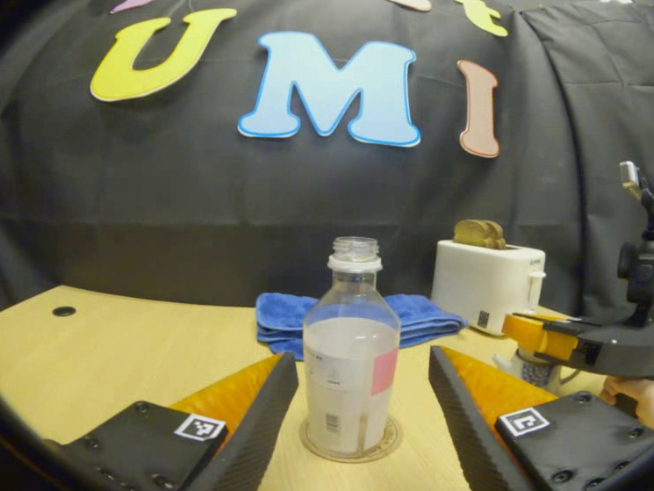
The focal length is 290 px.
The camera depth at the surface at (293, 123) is 48cm.
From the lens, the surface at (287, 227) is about 50cm away.
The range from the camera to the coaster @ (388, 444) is 18cm.
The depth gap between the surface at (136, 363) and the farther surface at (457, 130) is 25cm.
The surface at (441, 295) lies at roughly 48cm from the camera.
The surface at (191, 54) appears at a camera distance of 43cm.
